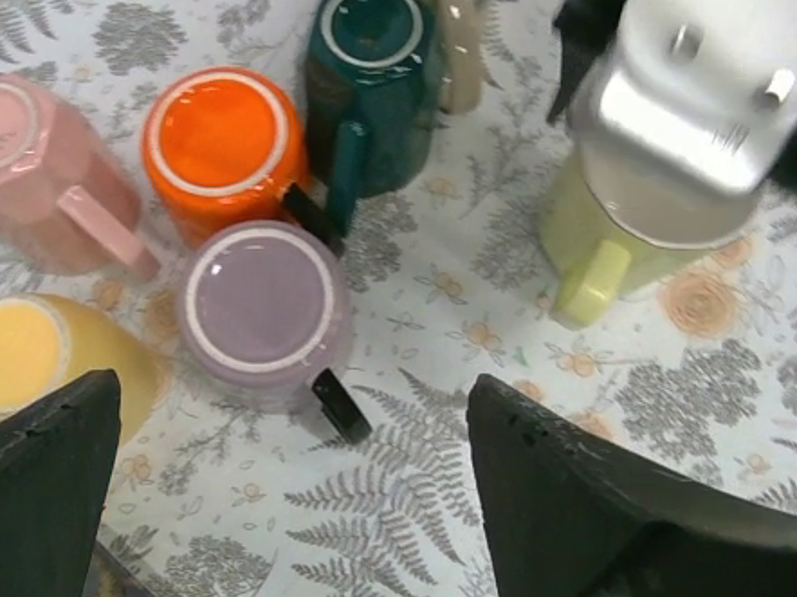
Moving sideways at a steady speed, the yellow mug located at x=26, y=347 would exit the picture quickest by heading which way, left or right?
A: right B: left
B

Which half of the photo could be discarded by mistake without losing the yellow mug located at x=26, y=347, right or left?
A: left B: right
B

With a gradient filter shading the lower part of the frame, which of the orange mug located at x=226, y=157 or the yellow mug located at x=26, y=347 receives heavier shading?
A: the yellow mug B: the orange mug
A

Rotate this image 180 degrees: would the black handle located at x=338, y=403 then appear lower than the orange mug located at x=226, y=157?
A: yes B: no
B

